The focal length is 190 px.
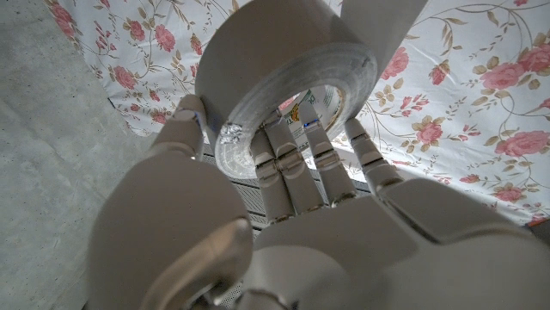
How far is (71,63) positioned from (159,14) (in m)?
0.568

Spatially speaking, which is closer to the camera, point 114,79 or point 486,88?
point 486,88

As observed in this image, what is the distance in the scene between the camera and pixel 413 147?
1.622ft

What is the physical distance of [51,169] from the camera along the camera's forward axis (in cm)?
75.1

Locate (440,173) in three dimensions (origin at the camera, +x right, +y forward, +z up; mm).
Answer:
(442, 511, -23)

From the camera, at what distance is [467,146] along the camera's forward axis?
1.477ft

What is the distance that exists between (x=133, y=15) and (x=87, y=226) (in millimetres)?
919

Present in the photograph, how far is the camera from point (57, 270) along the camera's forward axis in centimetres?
83.4

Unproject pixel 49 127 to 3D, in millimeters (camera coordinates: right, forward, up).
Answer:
(-853, 718, 125)

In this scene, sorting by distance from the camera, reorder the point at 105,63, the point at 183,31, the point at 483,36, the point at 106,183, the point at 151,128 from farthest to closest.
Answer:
the point at 106,183 → the point at 151,128 → the point at 105,63 → the point at 183,31 → the point at 483,36

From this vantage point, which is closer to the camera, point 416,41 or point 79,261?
point 416,41

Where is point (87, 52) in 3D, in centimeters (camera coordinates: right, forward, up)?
(-63.4, 64.0, 34.3)

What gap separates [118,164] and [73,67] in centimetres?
41.4

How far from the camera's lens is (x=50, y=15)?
65.9cm

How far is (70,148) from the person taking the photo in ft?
2.590

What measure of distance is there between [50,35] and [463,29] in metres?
1.193

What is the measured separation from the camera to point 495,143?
426 mm

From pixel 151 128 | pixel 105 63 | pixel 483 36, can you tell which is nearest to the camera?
pixel 483 36

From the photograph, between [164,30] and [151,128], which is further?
[151,128]

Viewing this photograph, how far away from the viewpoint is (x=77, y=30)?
1.941 feet

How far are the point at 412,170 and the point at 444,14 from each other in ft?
1.126

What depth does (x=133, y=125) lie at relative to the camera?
808 mm

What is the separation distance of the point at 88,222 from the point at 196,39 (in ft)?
3.233
